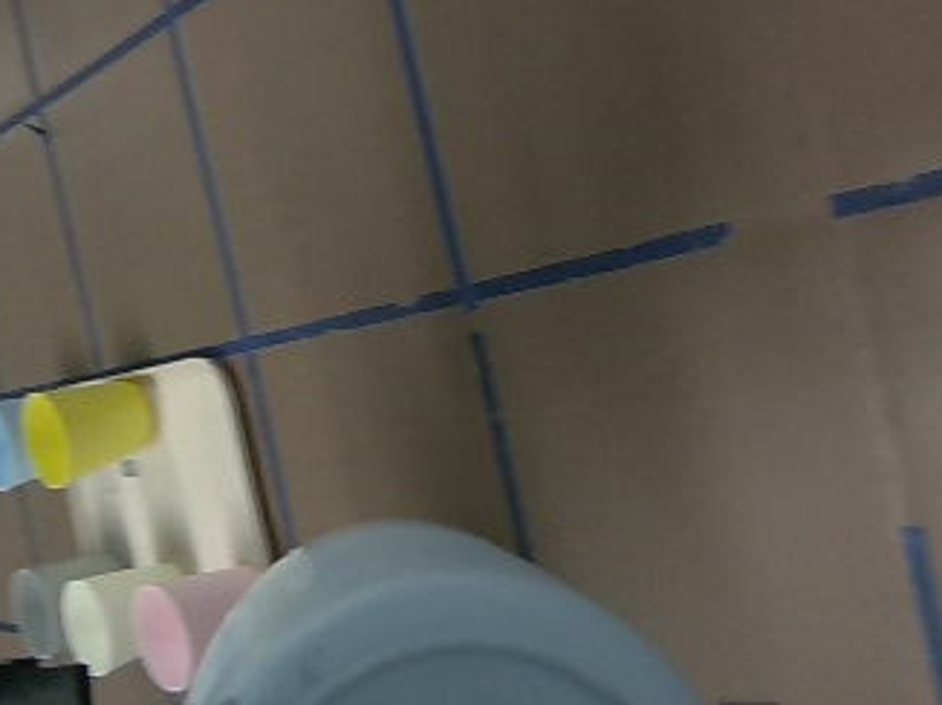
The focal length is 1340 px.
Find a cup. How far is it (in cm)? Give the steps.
Location: (93, 608)
Edge pixels: (114, 574), (132, 656)
Size in the image = √((132 - 114)² + (656 - 574)²) = 84 px
Actual size ≈ 6.4 cm
Distance = focal length · actual size / size in the image = 1340 · 6.4 / 84 = 102.1 cm
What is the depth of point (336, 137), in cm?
82.1
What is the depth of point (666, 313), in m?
0.642
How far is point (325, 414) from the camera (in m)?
0.886
